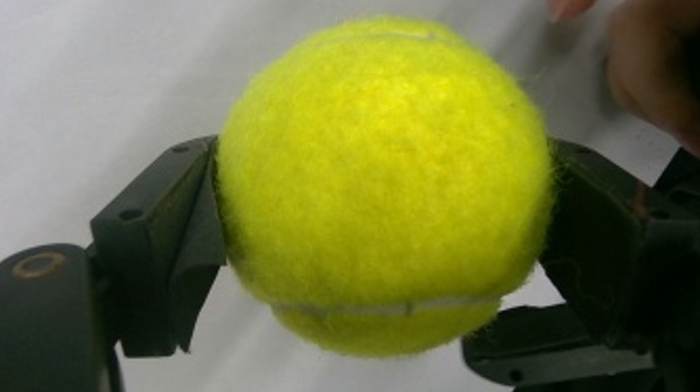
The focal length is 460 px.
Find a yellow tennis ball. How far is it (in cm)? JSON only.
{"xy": [384, 172], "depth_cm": 7.4}
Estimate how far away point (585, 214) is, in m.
0.088
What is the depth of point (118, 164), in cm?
15.5
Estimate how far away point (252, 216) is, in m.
0.084
